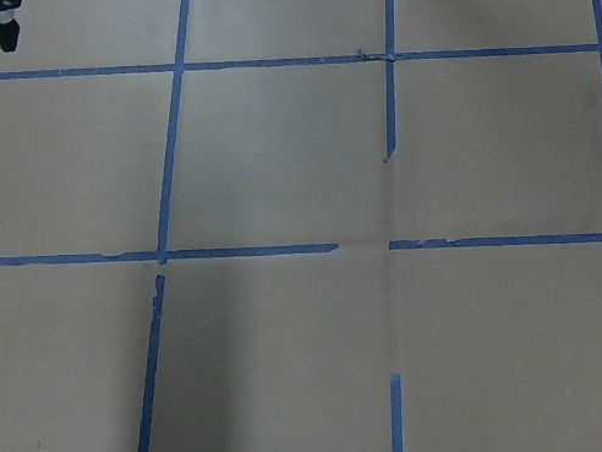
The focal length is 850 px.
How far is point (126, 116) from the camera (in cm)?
97.3
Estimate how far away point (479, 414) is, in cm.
80.6
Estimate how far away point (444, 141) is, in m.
0.938
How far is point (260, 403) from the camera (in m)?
0.823
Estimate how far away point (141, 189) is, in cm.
93.2
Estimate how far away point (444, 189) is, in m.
0.905
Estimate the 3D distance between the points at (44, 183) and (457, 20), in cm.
50.2
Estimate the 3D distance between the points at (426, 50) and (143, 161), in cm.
34.3
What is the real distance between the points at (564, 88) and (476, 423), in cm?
39.1
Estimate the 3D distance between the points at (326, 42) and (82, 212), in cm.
33.6
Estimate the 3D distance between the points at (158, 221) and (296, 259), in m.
0.158
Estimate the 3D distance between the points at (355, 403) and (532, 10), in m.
0.505
